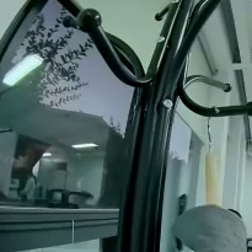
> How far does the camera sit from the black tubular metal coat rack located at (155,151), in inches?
About 8.1 in.
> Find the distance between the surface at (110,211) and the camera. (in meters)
About 0.801 m from the camera.
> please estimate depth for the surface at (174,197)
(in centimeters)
127.3 cm.
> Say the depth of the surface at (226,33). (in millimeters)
1491 mm.
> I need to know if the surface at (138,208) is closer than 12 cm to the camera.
No
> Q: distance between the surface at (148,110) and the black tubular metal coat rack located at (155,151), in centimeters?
Estimated: 4.9 cm.
